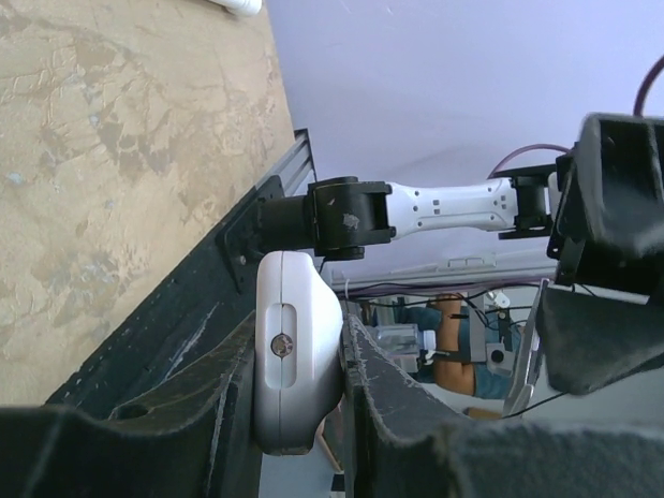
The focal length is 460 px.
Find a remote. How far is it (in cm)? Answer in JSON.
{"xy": [293, 305], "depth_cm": 11.4}
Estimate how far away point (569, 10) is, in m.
0.642
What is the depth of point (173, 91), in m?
0.388
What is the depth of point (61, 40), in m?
0.272
